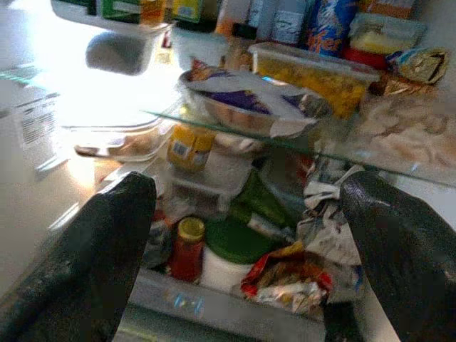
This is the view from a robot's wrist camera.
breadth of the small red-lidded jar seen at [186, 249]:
4.3cm.
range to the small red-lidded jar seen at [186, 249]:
39.6cm.
